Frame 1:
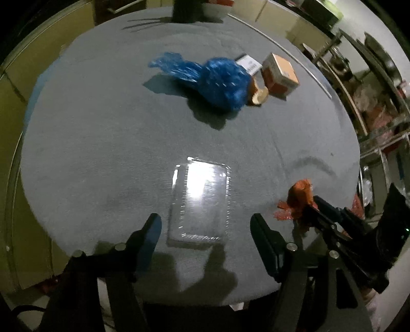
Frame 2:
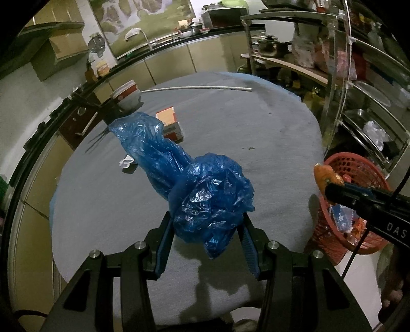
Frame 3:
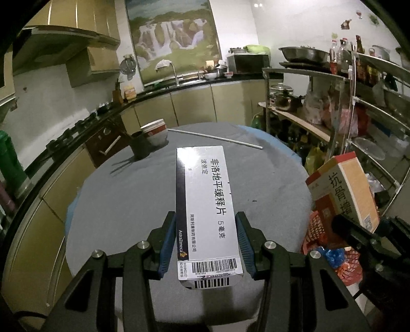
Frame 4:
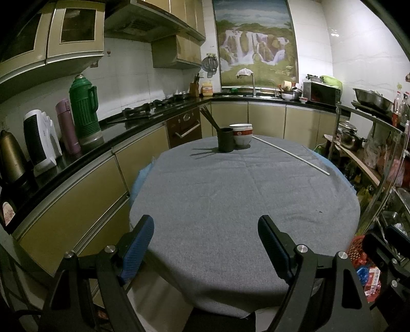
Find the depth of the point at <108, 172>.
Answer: 55.8 cm.
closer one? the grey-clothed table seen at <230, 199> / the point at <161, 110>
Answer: The grey-clothed table seen at <230, 199>.
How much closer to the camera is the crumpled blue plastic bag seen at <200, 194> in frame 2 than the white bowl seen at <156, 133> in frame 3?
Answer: 53.5 cm.
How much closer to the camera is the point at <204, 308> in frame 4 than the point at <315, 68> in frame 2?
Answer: 26.3 cm.
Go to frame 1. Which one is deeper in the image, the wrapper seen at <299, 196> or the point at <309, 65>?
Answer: The point at <309, 65>.
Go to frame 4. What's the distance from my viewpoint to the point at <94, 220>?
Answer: 49.7 cm.
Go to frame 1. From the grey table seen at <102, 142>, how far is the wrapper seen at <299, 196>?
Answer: 25.8 cm.
